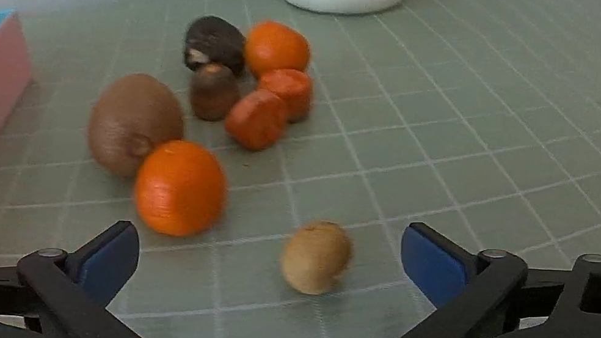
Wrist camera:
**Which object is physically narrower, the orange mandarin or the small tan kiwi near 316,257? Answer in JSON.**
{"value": "small tan kiwi"}

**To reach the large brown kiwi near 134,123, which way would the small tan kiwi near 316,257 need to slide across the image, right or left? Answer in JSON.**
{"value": "left"}

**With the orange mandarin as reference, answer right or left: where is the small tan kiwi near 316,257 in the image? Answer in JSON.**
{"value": "right"}

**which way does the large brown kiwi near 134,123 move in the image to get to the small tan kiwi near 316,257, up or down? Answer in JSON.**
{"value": "down"}

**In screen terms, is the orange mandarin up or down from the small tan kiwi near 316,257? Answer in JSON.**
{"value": "up"}

